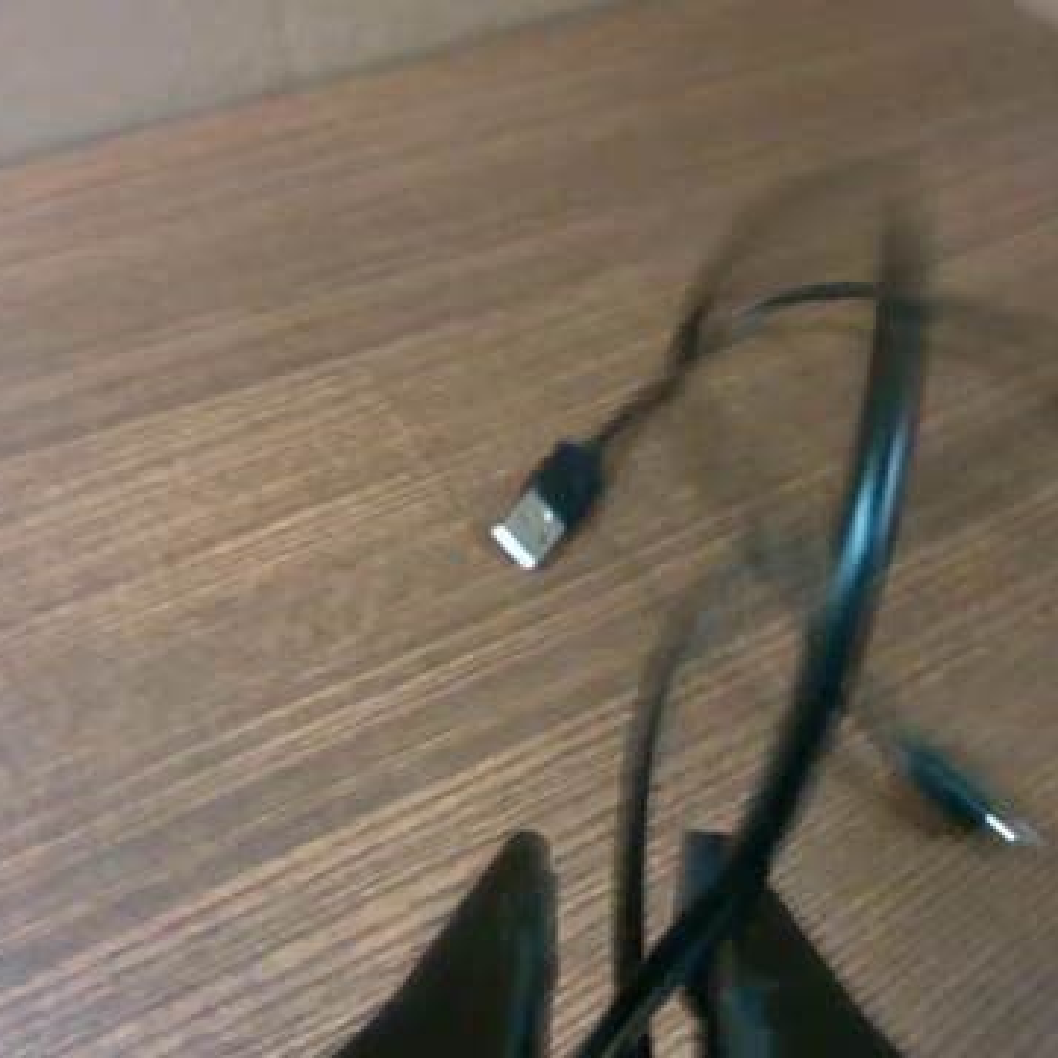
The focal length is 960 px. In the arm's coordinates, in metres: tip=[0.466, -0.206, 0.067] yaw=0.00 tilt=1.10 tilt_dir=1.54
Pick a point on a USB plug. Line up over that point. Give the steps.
USB plug: pixel (551, 512)
Where the gripper would land: (600, 1031)
Error right in the image ≈ -0.014 m
Error up in the image ≈ 0.106 m
Image right, in the arm's axes = (cos(yaw), sin(yaw)) = (cos(0.00), sin(0.00)) = (1.000, 0.000)
Image up, in the arm's axes = (-sin(yaw), cos(yaw)) = (0.000, 1.000)
Move = error right × image right + error up × image up = -0.014 × (1.000, 0.000) + 0.106 × (0.000, 1.000) = (-0.014, 0.106) m
New position = tip + move = (0.466, -0.206) + (-0.014, 0.106) = (0.452, -0.100) m
Distance to move = √((-0.014)² + 0.106²) = 0.107 m
Lined up before the move (within 0.02 m)? 0.107 ≥ 0.02, so no
